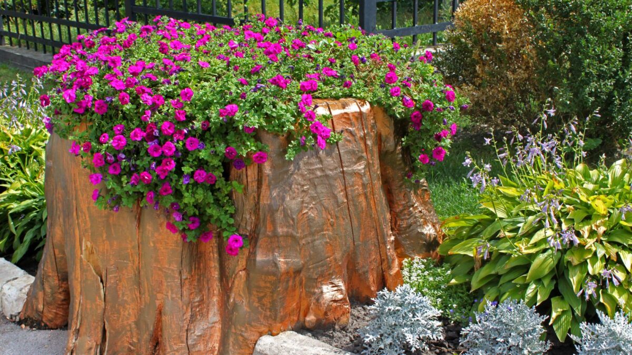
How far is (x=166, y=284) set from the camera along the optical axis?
317cm

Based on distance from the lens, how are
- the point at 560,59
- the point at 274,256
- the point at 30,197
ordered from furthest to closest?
the point at 560,59
the point at 30,197
the point at 274,256

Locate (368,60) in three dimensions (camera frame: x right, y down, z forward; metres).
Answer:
(0.29, -0.64, 3.65)

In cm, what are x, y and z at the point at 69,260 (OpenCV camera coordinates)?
(-131, 44, 356)

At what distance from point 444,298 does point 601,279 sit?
77 cm

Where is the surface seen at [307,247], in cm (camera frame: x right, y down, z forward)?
(-4, 33, 313)

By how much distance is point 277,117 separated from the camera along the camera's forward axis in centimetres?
290

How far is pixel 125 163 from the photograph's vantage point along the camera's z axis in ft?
9.61

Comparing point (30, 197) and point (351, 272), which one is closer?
point (351, 272)

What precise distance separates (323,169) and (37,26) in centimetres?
1208

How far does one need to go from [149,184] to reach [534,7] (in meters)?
3.92

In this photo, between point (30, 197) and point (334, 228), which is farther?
point (30, 197)

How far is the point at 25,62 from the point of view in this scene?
418 inches

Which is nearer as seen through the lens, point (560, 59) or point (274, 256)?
point (274, 256)

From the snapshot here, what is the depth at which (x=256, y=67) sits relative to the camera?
322 centimetres

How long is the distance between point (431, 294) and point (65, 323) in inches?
84.9

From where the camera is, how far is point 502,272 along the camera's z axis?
10.7 feet

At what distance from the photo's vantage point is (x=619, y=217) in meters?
3.27

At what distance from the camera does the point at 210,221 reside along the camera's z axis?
9.95ft

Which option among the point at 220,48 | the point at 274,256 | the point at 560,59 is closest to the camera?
the point at 274,256

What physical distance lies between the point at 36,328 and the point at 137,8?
17.1 ft

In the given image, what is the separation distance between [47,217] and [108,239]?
1.05m

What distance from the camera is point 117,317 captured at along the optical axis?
333 centimetres
